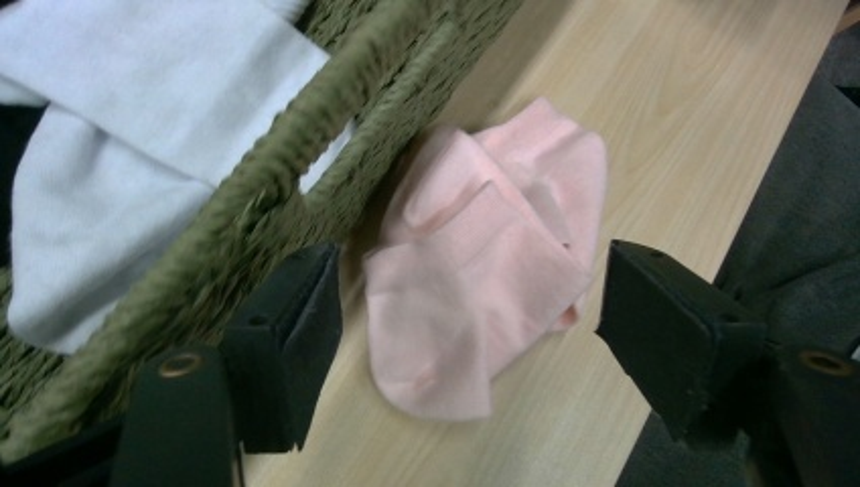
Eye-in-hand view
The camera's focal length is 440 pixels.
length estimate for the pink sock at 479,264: 6.5 inches
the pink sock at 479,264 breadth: 3.4 inches
